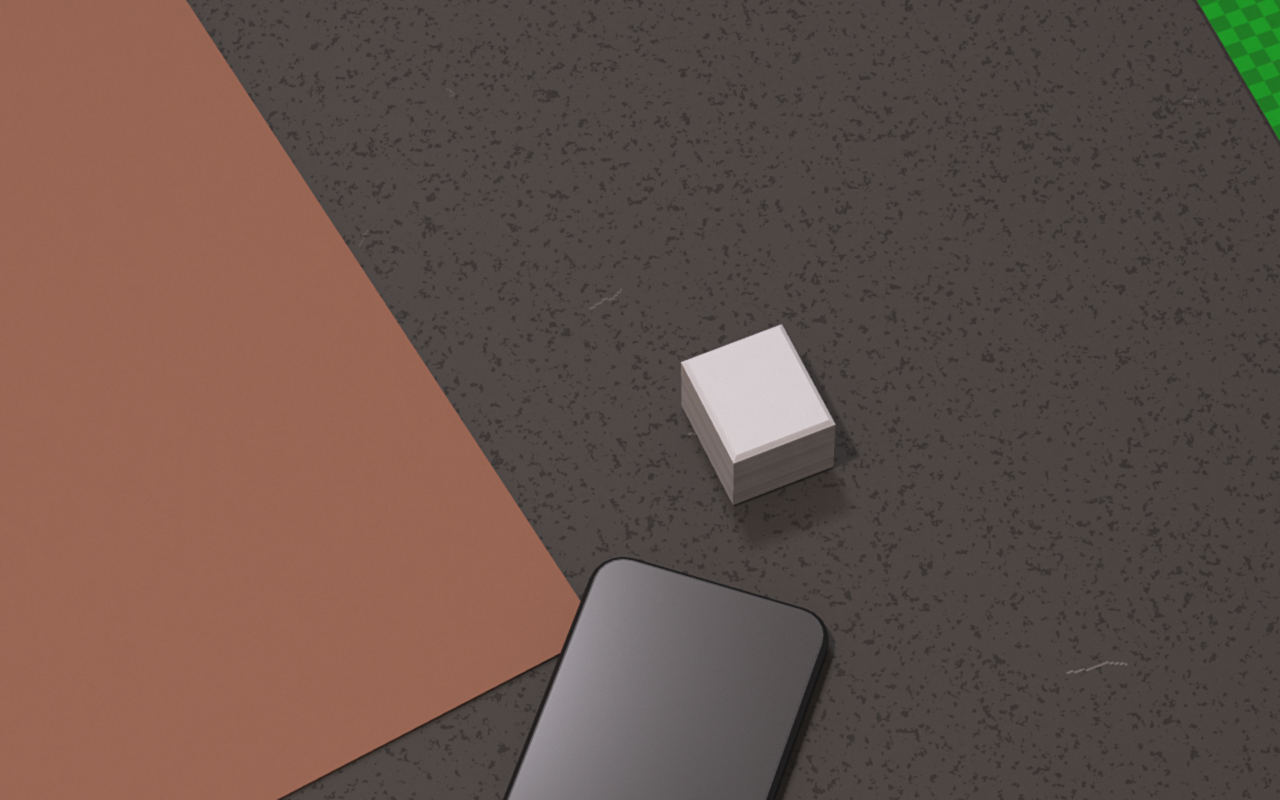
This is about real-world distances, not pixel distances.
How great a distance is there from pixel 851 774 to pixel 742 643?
48 mm

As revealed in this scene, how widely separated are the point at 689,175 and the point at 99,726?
0.808ft

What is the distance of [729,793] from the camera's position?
48.18 inches

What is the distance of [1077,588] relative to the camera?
49.80 inches

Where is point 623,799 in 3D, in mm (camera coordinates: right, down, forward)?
(-4, 109, 1223)

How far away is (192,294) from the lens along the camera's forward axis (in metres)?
1.32

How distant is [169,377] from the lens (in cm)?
130.2

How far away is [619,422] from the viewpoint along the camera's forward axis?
1294 mm

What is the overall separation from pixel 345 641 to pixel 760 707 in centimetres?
11.8

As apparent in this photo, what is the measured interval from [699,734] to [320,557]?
123 mm

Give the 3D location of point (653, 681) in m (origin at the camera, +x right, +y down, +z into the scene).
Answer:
(0.004, 0.078, 1.242)

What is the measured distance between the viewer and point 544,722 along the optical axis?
4.053ft

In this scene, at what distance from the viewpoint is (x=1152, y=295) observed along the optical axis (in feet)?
4.31

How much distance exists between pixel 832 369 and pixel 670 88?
11.0 centimetres

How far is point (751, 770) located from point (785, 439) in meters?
0.10

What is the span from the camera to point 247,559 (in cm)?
127.0

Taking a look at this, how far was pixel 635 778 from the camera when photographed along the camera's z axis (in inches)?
48.28

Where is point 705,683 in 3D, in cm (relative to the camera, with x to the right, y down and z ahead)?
(1.8, 7.8, 124.1)
